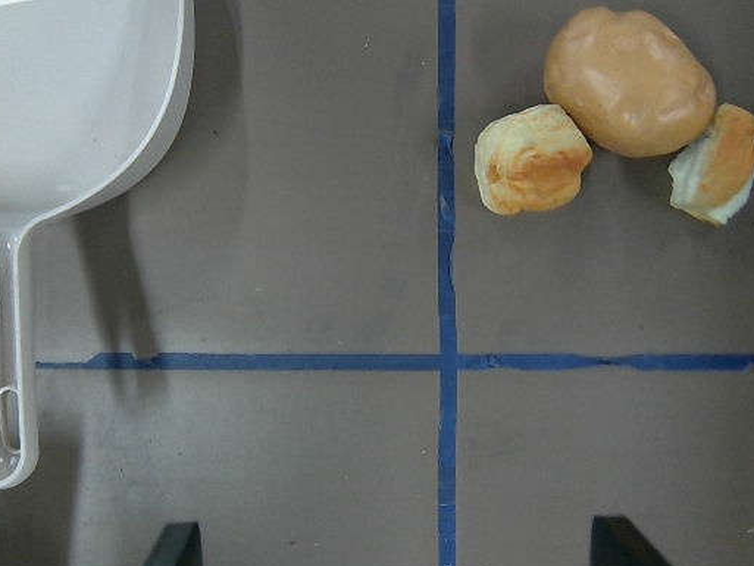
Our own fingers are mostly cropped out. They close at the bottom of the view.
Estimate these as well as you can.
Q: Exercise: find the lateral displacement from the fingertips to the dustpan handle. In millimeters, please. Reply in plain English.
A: 182 millimeters to the left to line up with the dustpan handle.
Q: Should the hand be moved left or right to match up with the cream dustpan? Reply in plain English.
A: Hmm, left.
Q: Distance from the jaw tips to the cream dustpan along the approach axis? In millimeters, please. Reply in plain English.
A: Approximately 271 millimeters.
